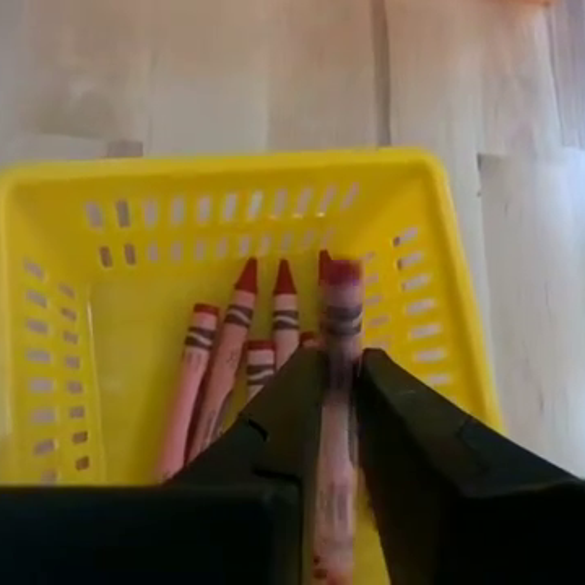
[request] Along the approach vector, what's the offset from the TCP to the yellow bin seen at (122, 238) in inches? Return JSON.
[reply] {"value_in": 1.9}
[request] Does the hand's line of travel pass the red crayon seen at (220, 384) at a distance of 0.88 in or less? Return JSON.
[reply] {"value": false}
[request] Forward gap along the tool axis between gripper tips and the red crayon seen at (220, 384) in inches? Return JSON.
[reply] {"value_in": 1.8}
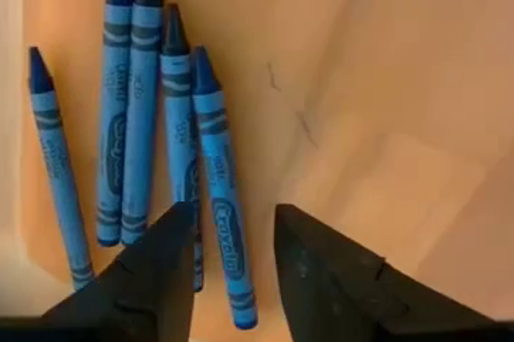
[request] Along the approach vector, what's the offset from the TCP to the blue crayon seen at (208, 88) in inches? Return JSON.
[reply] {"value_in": 0.8}
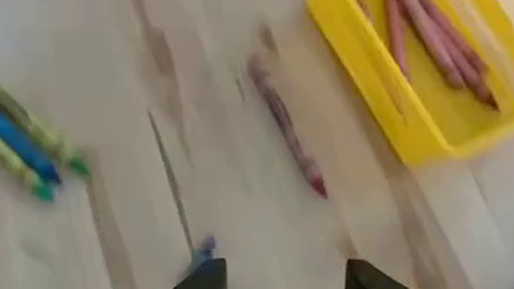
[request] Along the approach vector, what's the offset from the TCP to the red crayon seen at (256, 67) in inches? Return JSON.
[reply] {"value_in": 8.6}
